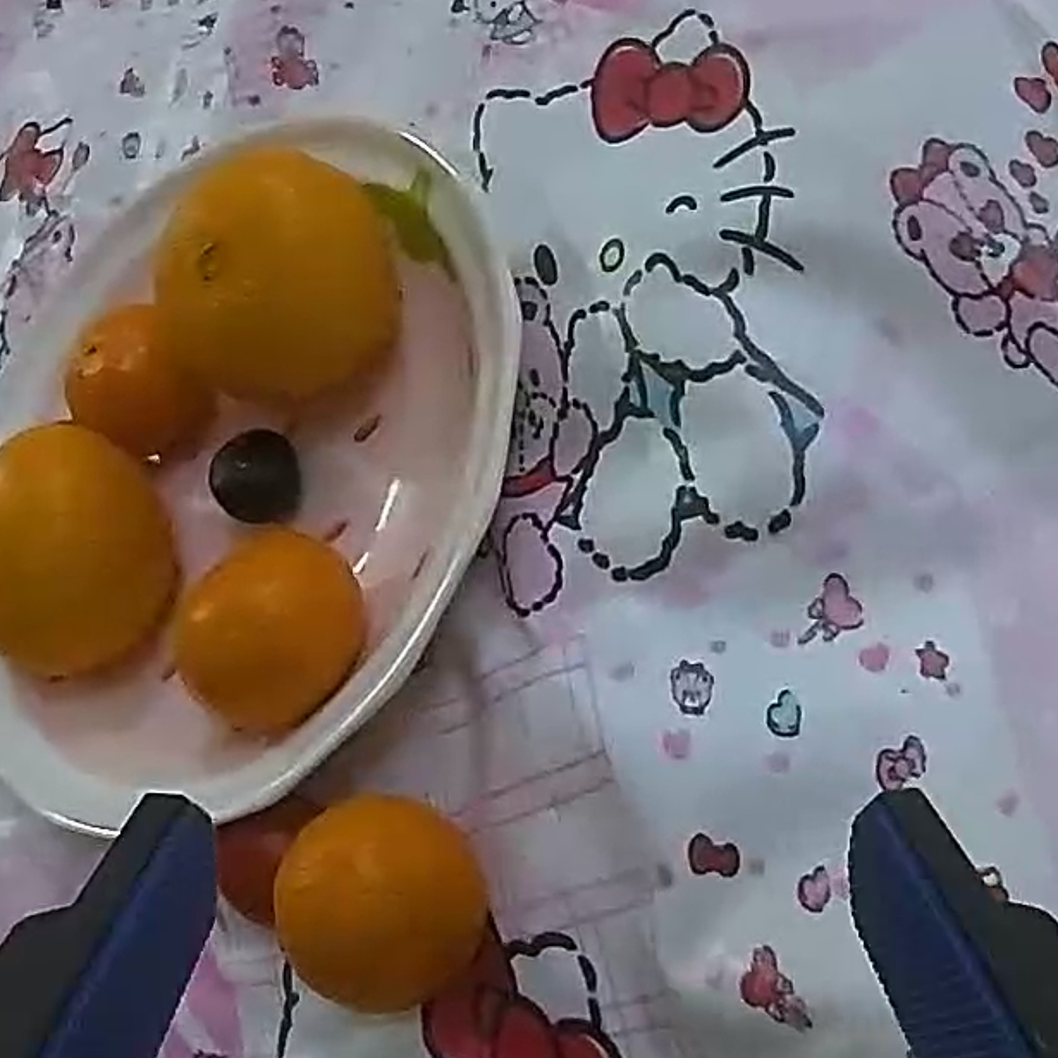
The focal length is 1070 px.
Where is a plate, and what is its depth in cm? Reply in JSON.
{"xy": [406, 456], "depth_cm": 24.9}
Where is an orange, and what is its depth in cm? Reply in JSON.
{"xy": [62, 549], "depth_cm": 24.0}
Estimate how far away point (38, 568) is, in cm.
23.9
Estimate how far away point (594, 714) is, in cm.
19.5
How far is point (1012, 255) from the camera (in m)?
0.18
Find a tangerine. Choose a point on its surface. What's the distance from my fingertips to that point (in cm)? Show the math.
Where the fingertips would meet: at (541, 828), depth: about 12.9 cm
Tangerine: at (274, 262), depth: about 22.9 cm
Forward = object depth - fingertip depth = 22.9 - 12.9 = 10.0 cm
Right of the fingertips: about -5.9 cm
Down from the fingertips: about -9.8 cm
Straight-line distance = sqrt(forward^2 + right^2 + down^2) = sqrt(10.0^2 + (-5.9)^2 + (-9.8)^2) = 15.2 cm
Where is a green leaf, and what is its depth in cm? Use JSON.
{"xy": [406, 209], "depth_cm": 25.8}
